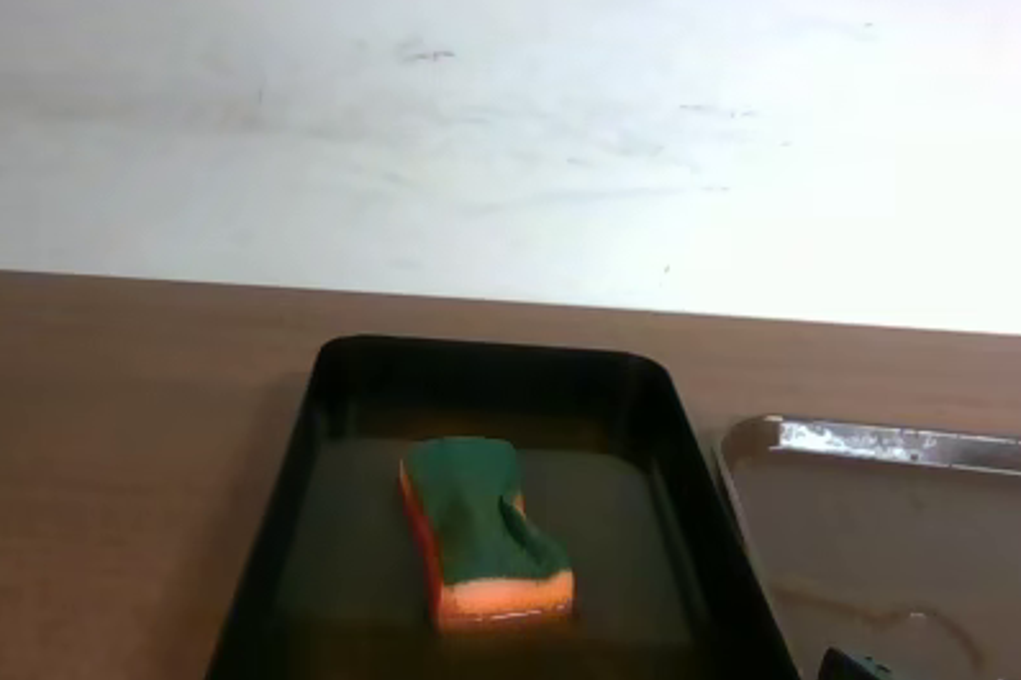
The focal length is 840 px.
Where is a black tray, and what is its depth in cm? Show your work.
Location: (265, 612)
Opposite edges: (243, 564), (770, 612)
Size in the image = √((770 - 243)² + (612 - 564)²) = 529 px
Real size ≈ 19.6 cm
Distance from the camera = focal length · real size / size in the image = 840 · 19.6 / 529 = 31.1 cm
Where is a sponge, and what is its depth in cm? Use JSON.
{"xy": [478, 532], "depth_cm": 34.3}
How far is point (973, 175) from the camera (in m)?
0.559
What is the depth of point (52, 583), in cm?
34.8
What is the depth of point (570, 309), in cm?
61.7
